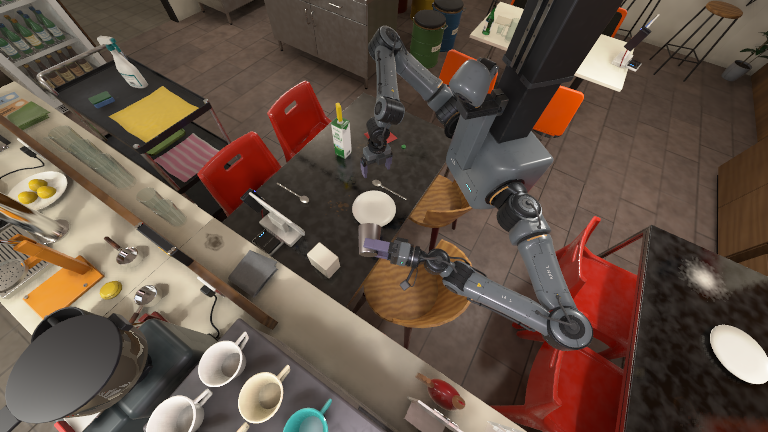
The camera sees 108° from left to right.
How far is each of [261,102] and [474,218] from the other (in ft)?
7.778

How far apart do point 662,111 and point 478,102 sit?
3.864 m

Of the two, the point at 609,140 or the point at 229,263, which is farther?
the point at 609,140

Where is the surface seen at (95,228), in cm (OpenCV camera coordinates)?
(-117.1, 5.1, 115.5)

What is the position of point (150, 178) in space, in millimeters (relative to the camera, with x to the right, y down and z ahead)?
(-1060, -170, 1291)

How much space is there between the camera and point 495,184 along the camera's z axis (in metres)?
0.905

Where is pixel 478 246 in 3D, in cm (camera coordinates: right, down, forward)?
(72.5, 23.4, 218.1)

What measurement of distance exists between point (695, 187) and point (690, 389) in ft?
7.979

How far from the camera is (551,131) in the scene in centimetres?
222.8

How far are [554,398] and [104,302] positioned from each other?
1659 mm

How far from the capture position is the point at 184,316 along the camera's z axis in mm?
1002

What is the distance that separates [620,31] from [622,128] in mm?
2062

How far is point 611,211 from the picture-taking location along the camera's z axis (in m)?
2.409

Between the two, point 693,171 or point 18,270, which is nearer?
point 18,270

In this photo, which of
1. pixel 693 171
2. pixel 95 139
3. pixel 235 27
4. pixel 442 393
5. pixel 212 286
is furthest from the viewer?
pixel 235 27

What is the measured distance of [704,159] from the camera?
9.123 ft

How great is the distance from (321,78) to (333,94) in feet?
1.002

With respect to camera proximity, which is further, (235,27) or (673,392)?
(235,27)

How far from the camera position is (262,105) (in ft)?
9.400

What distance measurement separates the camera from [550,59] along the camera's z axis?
640 mm

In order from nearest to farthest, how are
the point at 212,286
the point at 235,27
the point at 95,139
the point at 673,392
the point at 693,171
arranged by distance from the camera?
the point at 212,286 < the point at 673,392 < the point at 95,139 < the point at 693,171 < the point at 235,27

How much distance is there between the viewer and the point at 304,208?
1.406 m

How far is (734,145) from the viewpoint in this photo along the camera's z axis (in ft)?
9.530
